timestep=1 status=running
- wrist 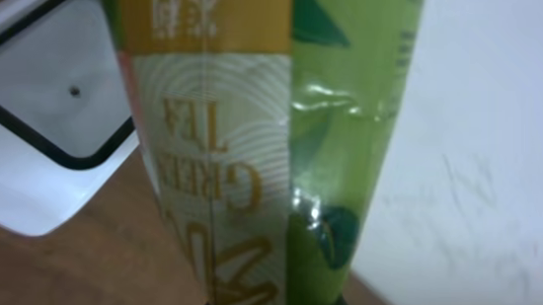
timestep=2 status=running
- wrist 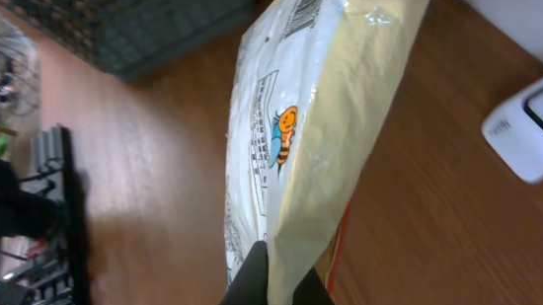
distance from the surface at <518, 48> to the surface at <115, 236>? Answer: 67.7 cm
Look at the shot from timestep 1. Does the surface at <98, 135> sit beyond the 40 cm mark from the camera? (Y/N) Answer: N
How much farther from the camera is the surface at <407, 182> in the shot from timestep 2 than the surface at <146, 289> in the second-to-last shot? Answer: 19.2 cm
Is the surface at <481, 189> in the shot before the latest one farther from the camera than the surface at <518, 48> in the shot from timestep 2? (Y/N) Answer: N
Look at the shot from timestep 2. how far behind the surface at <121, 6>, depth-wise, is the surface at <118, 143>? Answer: 8.2 cm
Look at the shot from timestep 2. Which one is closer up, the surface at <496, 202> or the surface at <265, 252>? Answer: The surface at <265, 252>
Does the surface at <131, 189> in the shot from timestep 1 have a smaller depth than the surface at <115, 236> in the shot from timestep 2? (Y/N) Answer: Y
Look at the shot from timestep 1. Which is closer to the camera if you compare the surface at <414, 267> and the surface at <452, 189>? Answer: The surface at <452, 189>
